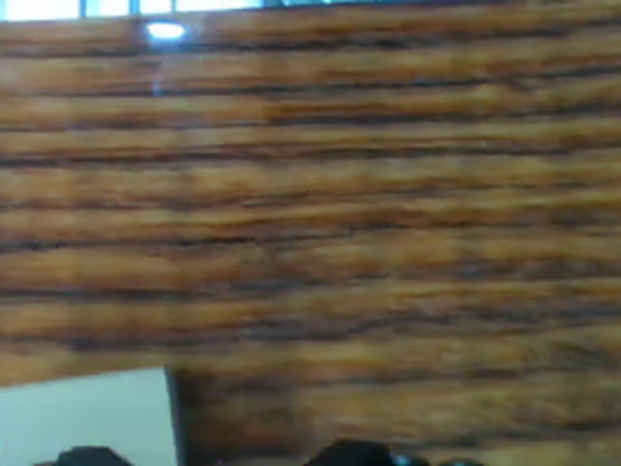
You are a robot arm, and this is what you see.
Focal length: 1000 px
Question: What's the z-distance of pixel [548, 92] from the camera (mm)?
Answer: About 429 mm.

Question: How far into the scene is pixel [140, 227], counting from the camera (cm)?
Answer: Looks like 41.0 cm.

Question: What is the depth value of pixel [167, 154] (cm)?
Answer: Roughly 41.4 cm from the viewpoint.

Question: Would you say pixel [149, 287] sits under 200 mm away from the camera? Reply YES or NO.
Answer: NO

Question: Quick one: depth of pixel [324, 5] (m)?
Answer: Roughly 0.426 m.

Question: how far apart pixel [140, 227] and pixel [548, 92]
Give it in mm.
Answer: Roughly 181 mm.

